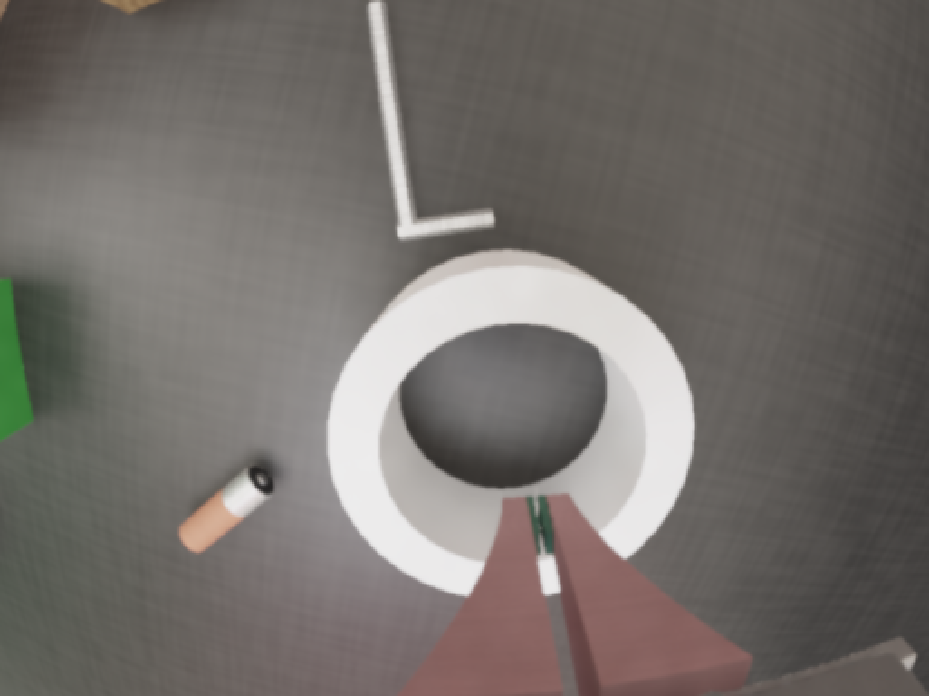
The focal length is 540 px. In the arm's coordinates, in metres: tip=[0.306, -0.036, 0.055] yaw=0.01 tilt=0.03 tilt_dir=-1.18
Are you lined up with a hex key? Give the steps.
Hex key: at (397, 145)
Going straight down, the gripper lands at: (516, 414)
Error right in the picture: about -0.033 m
Error up in the picture: about 0.097 m
Picture right, in the arm's axes = (cos(yaw), sin(yaw)) = (cos(0.01), sin(0.01)) = (1.000, 0.010)
Picture up, in the arm's axes = (-sin(yaw), cos(yaw)) = (-0.010, 1.000)
Move = error right * picture right + error up * picture up = -0.033 * (1.000, 0.010) + 0.097 * (-0.010, 1.000) = (-0.034, 0.097) m
New position = tip + move = (0.306, -0.036) + (-0.034, 0.097) = (0.272, 0.061) m
Distance to move = sqrt((-0.034)^2 + 0.097^2) = 0.103 m
Lined up (within 0.02 m)? 0.103 >= 0.02, so no
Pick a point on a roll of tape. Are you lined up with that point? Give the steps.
Roll of tape: at (464, 515)
Going straight down, the gripper lands at: (516, 414)
Error right in the picture: about -0.021 m
Error up in the picture: about -0.026 m
Picture right, in the arm's axes = (cos(yaw), sin(yaw)) = (cos(0.01), sin(0.01)) = (1.000, 0.010)
Picture up, in the arm's axes = (-sin(yaw), cos(yaw)) = (-0.010, 1.000)
Move = error right * picture right + error up * picture up = -0.021 * (1.000, 0.010) + (-0.026) * (-0.010, 1.000) = (-0.021, -0.026) m
New position = tip + move = (0.306, -0.036) + (-0.021, -0.026) = (0.285, -0.062) m
Distance to move = sqrt((-0.021)^2 + (-0.026)^2) = 0.033 m
Lined up (within 0.02 m)? 0.033 >= 0.02, so no
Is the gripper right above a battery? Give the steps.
Battery: at (227, 508)
Going straight down, the gripper lands at: (516, 414)
Error right in the picture: about -0.114 m
Error up in the picture: about -0.027 m
Picture right, in the arm's axes = (cos(yaw), sin(yaw)) = (cos(0.01), sin(0.01)) = (1.000, 0.010)
Picture up, in the arm's axes = (-sin(yaw), cos(yaw)) = (-0.010, 1.000)
Move = error right * picture right + error up * picture up = -0.114 * (1.000, 0.010) + (-0.027) * (-0.010, 1.000) = (-0.114, -0.028) m
New position = tip + move = (0.306, -0.036) + (-0.114, -0.028) = (0.192, -0.064) m
Distance to move = sqrt((-0.114)^2 + (-0.028)^2) = 0.117 m
Lined up (within 0.02 m)? 0.117 >= 0.02, so no
